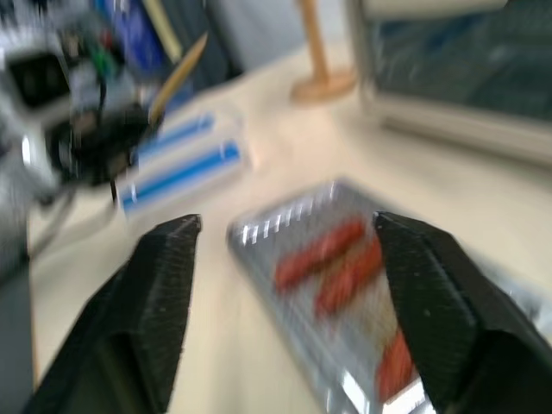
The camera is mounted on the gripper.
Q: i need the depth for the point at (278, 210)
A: Depth: 36.2 cm.
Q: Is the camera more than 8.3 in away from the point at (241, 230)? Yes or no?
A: Yes.
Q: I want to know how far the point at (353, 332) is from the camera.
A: 22.4 cm, roughly.
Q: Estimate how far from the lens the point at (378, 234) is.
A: About 10.0 cm.
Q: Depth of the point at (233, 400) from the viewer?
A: 21.4 cm from the camera.
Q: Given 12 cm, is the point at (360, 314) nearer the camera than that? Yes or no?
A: No.
